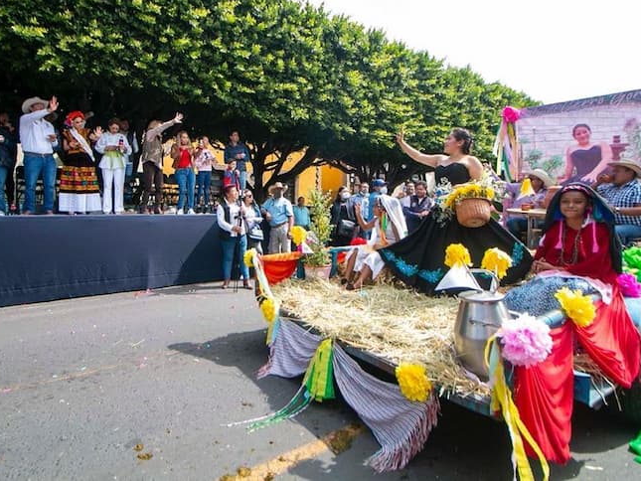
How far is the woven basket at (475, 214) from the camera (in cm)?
405.9
